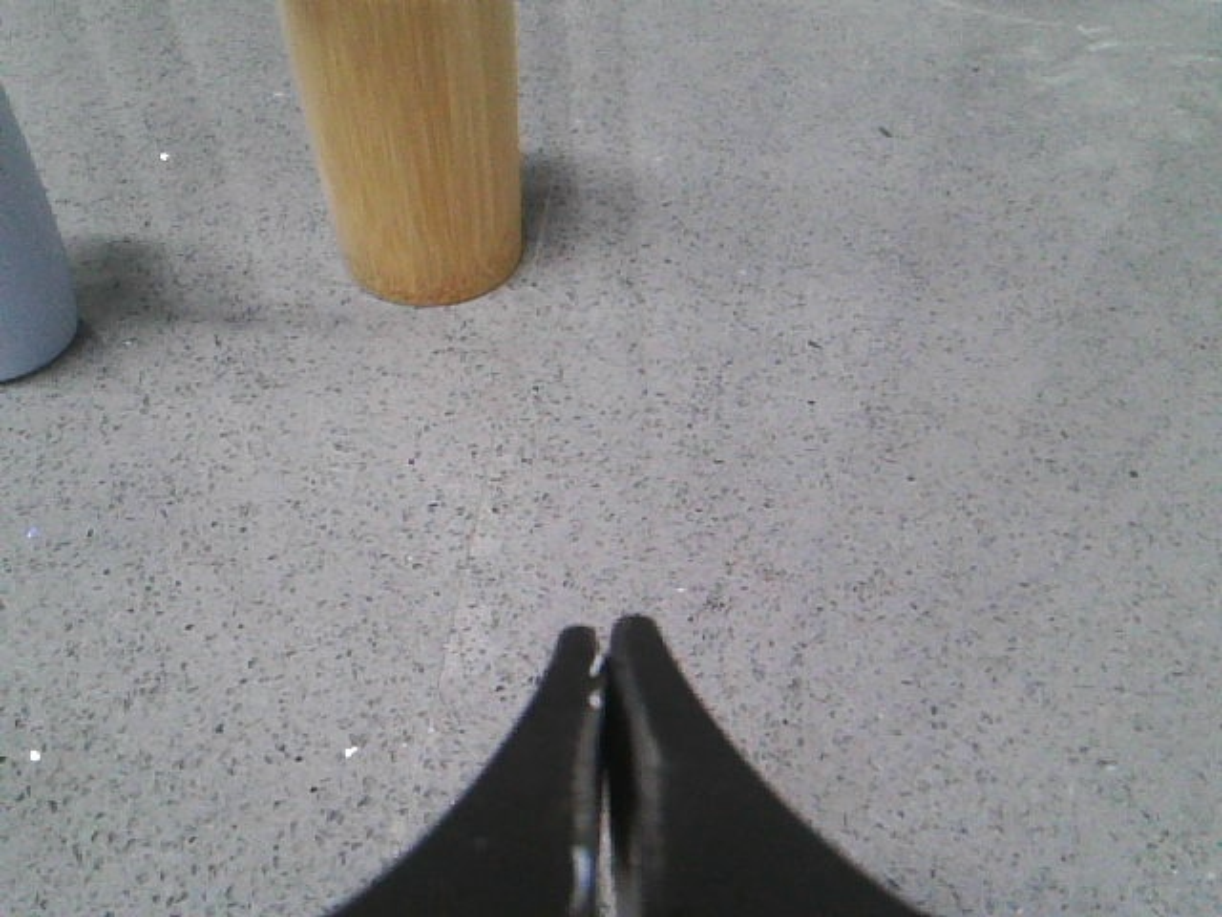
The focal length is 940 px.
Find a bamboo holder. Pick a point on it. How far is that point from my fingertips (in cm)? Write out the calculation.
Where the fingertips would meet: at (628, 694), depth ~ 11.7 cm
Bamboo holder: at (405, 81), depth ~ 31.9 cm
Ahead = object depth - fingertip depth = 31.9 - 11.7 = 20.2 cm
Right of the fingertips ~ -7.0 cm
Down from the fingertips ~ -15.2 cm
Straight-line distance = sqrt(ahead**2 + right**2 + down**2) = sqrt(20.2**2 + (-7.0)**2 + (-15.2)**2) = 26.2 cm
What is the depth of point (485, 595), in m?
0.305
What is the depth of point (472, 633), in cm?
29.6
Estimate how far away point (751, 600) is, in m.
0.306
